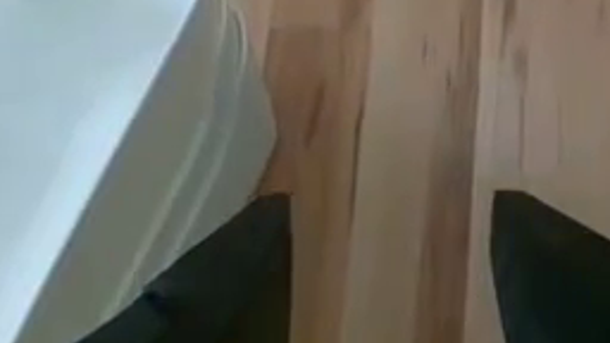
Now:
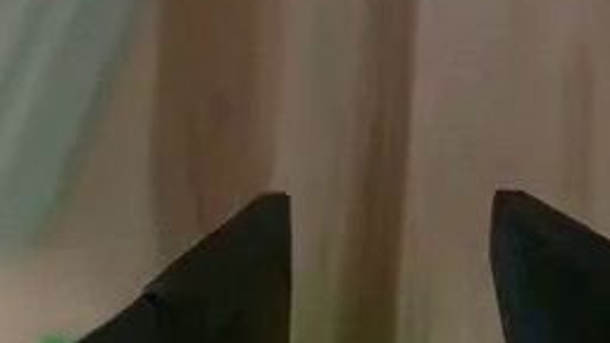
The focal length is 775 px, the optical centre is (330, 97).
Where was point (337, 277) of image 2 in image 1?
out of view
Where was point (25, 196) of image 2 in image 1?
out of view
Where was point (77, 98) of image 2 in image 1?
out of view
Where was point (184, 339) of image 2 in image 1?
on the gripper
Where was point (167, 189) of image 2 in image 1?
out of view
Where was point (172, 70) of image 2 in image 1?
out of view
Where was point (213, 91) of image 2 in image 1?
out of view
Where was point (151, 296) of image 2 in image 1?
on the gripper
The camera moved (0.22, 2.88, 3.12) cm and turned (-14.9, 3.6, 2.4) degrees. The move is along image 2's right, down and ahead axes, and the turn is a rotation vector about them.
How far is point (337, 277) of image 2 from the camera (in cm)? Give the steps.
Match in image 1: out of view, so can't triangulate
Estimated depth: about 25.3 cm
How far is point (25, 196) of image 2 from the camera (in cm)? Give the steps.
Match in image 1: out of view, so can't triangulate
Estimated depth: about 23.7 cm
